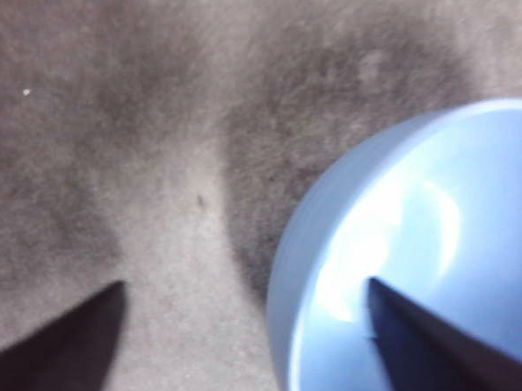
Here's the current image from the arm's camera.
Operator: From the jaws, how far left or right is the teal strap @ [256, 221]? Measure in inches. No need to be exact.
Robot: No teal strap in this image
